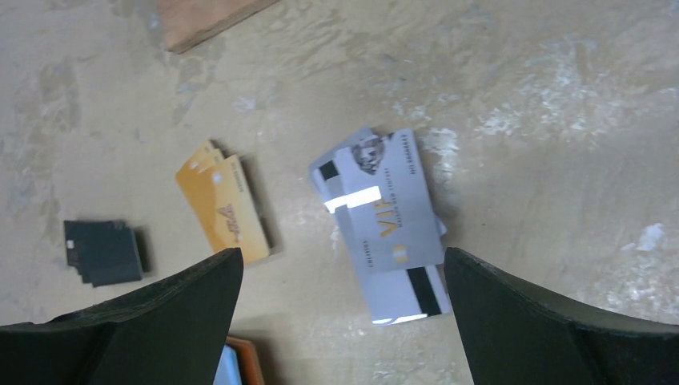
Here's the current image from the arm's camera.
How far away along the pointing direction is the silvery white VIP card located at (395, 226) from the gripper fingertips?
5.6cm more.

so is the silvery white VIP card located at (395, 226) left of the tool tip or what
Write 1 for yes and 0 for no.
0

